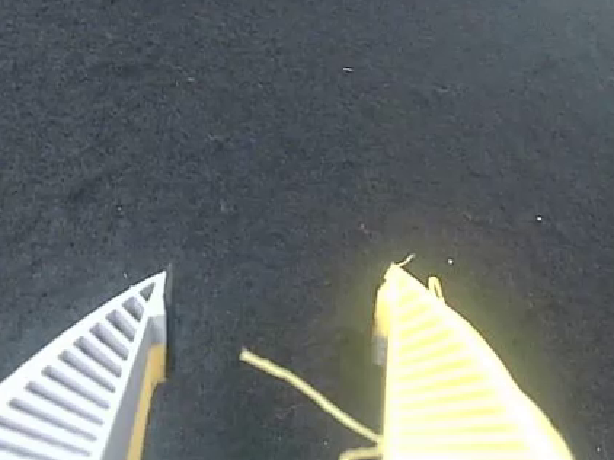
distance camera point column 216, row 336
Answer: The depth of point column 216, row 336 is 0.200 metres.
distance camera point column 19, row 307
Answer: The depth of point column 19, row 307 is 0.187 metres.
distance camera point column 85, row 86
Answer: The depth of point column 85, row 86 is 0.233 metres.
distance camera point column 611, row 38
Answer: The depth of point column 611, row 38 is 0.330 metres.
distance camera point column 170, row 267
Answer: The depth of point column 170, row 267 is 0.207 metres.
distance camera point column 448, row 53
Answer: The depth of point column 448, row 53 is 0.295 metres.
